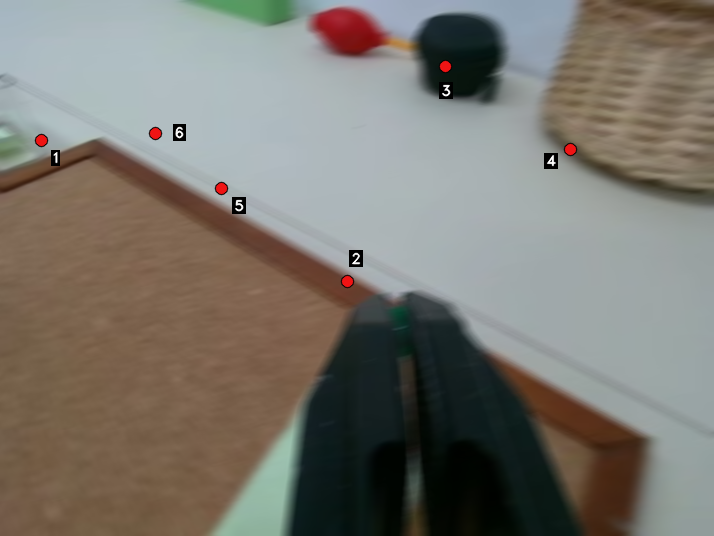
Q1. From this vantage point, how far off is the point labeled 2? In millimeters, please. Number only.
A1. 233

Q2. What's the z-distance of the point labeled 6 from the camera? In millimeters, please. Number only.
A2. 349

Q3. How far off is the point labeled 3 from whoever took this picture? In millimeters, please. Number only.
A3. 402

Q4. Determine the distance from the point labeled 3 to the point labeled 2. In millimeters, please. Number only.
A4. 274

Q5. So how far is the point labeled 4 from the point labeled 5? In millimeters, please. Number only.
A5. 284

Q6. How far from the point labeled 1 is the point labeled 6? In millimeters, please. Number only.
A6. 84

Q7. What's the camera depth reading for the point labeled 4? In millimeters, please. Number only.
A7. 361

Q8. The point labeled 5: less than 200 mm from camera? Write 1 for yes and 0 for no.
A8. 0

